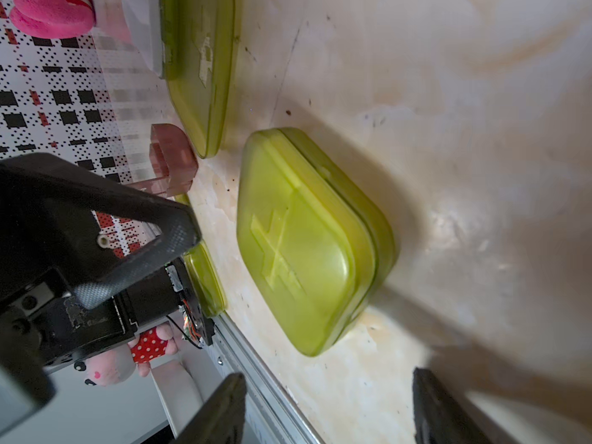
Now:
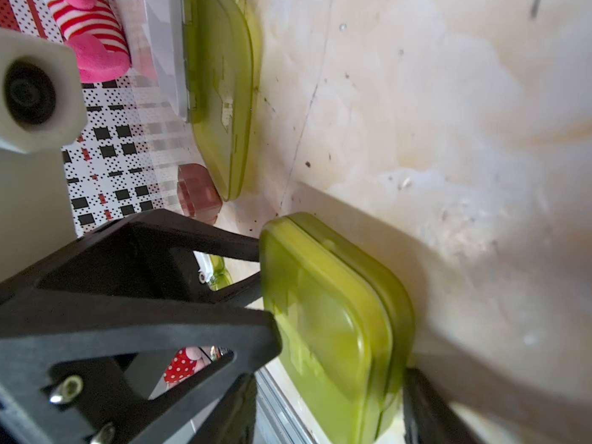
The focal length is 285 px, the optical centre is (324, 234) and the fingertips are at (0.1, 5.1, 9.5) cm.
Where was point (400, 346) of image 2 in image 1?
[379, 273]
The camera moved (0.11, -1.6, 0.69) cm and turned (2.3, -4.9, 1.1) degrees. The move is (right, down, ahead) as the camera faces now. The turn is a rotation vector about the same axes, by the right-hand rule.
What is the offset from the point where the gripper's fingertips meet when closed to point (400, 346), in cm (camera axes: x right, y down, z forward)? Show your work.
Same point in image 1: (379, 273)
Lens distortion: small, but non-square pixels can throw off triangulation
Estimated depth: about 8.3 cm
Right of the camera: about 2.2 cm
Down from the camera: about 3.1 cm
From the fingertips = (right, down, depth) - fingertips = (2.2, 3.1, 8.3) - (0.1, 5.1, 9.5) = (2.1, -2.0, -1.2) cm
Between the fingers? no
